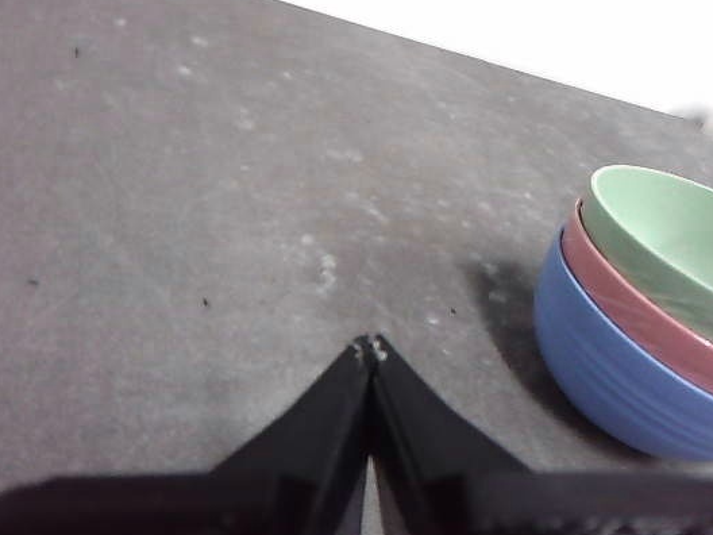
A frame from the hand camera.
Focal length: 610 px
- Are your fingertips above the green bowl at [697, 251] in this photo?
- No.
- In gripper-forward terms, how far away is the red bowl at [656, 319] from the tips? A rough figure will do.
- 12 cm.
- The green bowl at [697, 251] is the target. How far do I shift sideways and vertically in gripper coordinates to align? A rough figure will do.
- 20 cm to the right, 7 cm down.
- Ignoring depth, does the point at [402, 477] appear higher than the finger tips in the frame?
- No.
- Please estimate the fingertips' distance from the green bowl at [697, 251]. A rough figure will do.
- 32 cm.
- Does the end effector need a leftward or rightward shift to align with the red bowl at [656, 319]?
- Right.
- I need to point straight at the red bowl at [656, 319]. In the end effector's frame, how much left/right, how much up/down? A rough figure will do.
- 12 cm to the right, 5 cm down.
